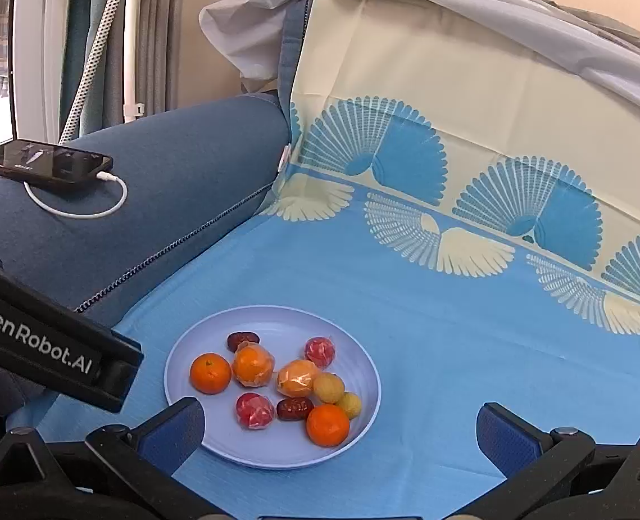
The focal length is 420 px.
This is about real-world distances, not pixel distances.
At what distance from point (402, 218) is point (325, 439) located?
47.0 centimetres

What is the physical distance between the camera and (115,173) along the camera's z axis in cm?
42.6

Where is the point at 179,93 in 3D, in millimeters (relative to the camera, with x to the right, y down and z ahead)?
(-398, -477, 1085)

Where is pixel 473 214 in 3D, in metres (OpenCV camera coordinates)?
(0.267, -0.084, 0.703)

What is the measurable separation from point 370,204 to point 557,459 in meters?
0.687

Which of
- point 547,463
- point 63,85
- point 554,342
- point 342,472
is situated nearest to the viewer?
point 547,463

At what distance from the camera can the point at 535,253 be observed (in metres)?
0.673

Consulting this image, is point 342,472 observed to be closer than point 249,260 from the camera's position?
Yes

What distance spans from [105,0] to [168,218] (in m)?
0.606

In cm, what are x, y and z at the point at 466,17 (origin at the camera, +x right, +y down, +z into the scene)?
(24.1, -42.3, 60.4)

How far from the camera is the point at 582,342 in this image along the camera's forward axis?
507 millimetres

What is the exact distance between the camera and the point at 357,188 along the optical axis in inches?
29.64

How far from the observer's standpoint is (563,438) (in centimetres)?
7.9

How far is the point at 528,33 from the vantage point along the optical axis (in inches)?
22.06

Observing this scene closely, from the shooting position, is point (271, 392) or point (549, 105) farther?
point (549, 105)

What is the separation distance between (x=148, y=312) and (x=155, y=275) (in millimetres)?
63

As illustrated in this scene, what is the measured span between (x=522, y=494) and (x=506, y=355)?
0.464 m

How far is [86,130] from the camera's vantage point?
0.832 metres

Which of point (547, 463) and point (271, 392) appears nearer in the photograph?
point (547, 463)

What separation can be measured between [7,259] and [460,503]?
44.8cm

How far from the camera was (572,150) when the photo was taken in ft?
1.993

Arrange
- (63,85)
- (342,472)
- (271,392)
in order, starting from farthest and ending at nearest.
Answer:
(63,85) > (271,392) > (342,472)

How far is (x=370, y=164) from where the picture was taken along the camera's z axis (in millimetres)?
734
